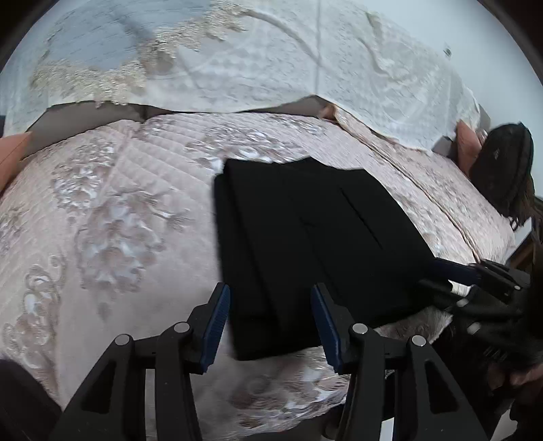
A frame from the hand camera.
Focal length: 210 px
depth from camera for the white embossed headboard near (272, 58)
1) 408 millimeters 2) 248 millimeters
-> 1
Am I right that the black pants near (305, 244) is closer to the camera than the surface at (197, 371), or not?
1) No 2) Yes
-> 1
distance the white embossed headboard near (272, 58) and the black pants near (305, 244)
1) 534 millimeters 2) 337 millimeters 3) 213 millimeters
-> 1
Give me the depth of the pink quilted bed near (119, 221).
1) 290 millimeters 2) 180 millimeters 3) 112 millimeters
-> 2
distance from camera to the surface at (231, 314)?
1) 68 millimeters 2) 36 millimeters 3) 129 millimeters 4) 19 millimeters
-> 3
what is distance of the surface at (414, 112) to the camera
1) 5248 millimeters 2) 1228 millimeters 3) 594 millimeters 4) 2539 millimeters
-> 3
